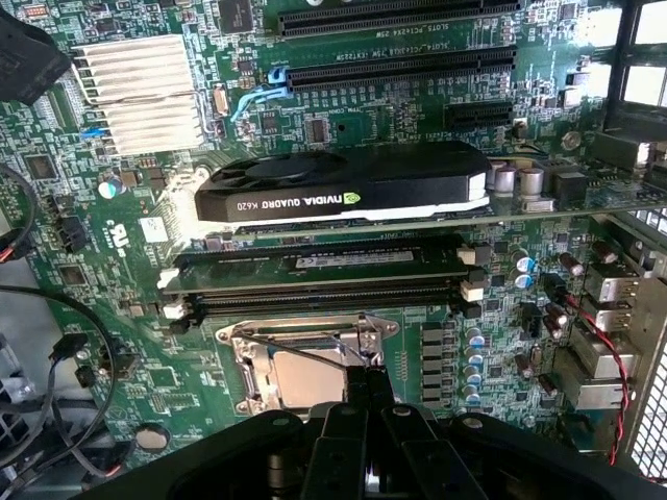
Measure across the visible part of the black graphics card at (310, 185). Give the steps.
True span: about 8.7 cm
Endpoints: (196, 193), (485, 175)
Span in pixels = sqrt((485 - 196)^2 + (193 - 175)^2) = 290 px
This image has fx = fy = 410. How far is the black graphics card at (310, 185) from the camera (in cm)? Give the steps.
Depth = focal length * true span / span in pixels = 410 * 8.7 / 290 = 12.3 cm
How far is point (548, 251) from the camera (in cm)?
20.1
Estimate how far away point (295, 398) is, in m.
0.241
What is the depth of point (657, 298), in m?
0.178
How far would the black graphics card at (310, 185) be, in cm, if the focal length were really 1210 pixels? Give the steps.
Depth = focal length * true span / span in pixels = 1210 * 8.7 / 290 = 36.3 cm
